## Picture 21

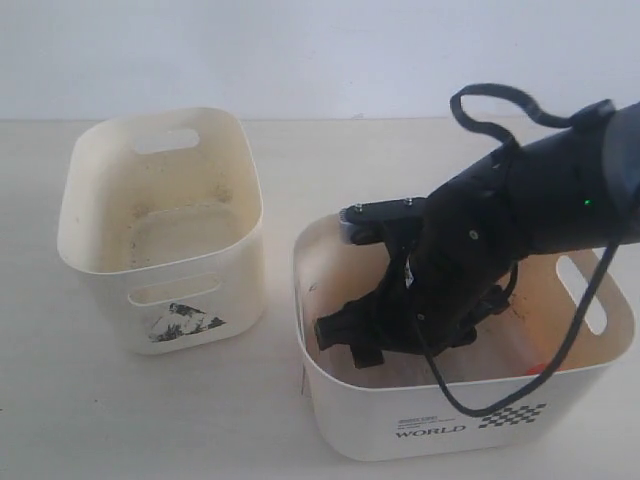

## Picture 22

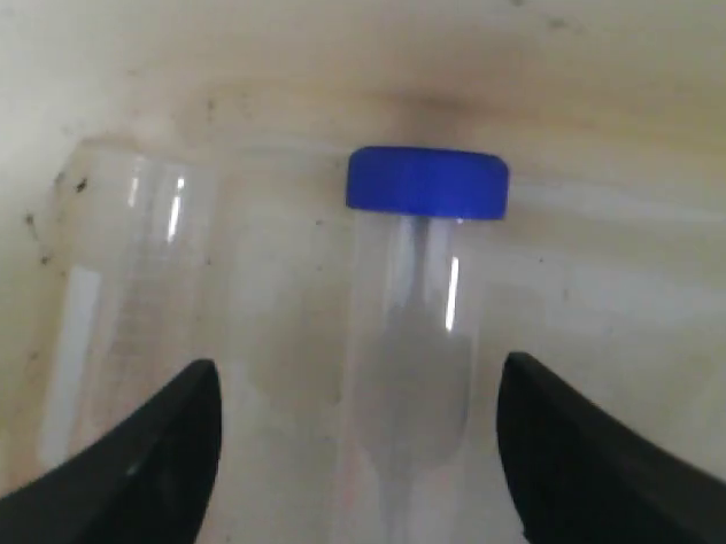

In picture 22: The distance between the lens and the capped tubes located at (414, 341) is 144 millimetres.
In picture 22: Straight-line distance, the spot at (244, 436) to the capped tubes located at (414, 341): 51 millimetres.
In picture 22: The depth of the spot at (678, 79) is 130 millimetres.
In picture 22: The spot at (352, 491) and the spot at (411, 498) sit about 15 millimetres from each other.
